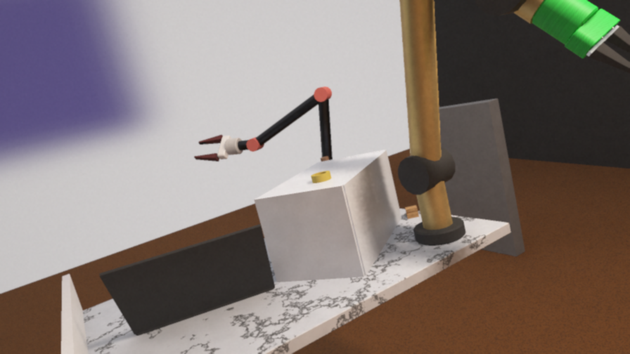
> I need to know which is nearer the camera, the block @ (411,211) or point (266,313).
Point (266,313).
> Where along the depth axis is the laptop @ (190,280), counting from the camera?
40.3 inches.
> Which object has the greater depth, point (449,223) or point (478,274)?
Point (478,274).
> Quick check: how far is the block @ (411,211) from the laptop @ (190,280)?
28.6 inches.
